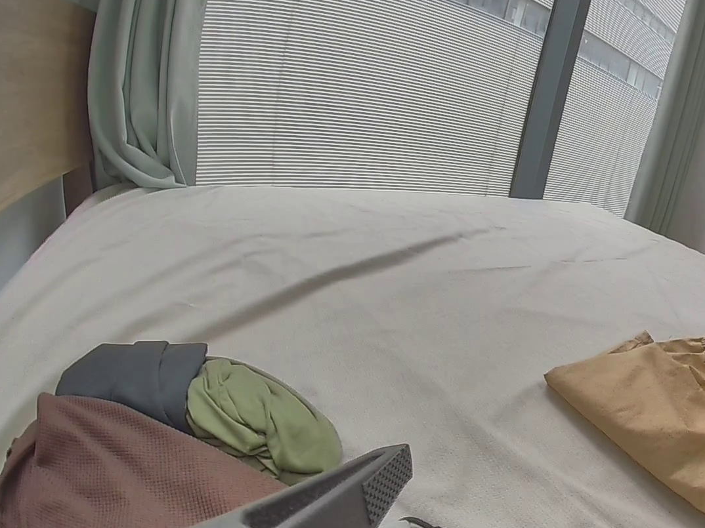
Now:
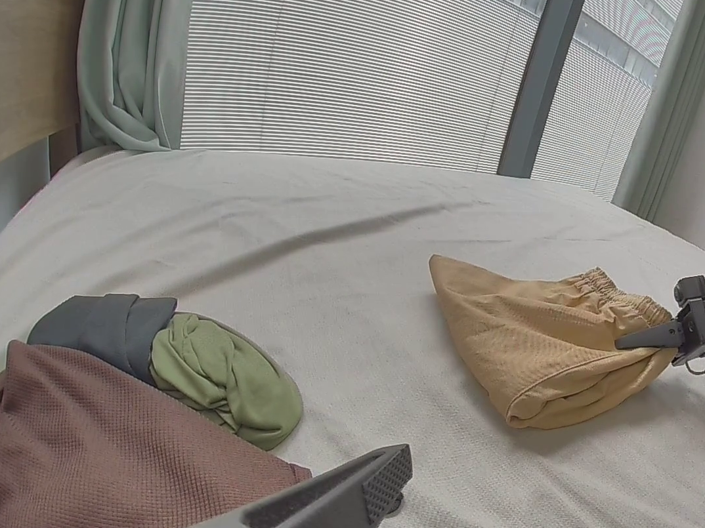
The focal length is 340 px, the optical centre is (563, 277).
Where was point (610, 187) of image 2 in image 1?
[622, 203]
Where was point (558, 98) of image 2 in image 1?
[565, 116]
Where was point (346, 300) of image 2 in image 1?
[374, 336]
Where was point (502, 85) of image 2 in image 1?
[510, 107]
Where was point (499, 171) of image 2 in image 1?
[511, 192]
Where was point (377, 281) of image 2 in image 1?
[403, 315]
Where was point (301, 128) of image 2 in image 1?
[315, 160]
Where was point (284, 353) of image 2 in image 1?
[318, 394]
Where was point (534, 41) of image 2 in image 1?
[538, 61]
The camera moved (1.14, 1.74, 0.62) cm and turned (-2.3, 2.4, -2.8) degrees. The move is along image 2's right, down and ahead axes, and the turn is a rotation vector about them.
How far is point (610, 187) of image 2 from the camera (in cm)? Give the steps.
Same point in image 1: (622, 203)
Lens distortion: small
Corrected for the turn = (622, 203) rotated by (2.3, -2.4, 2.8) degrees = (612, 192)
Shift in y = 192 - 187 = 5 px, too small to triangulate
Depth ≈ 200.2 cm
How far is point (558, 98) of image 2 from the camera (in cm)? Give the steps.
Same point in image 1: (565, 116)
Lens distortion: too large to triangulate
Depth ≈ 147.9 cm
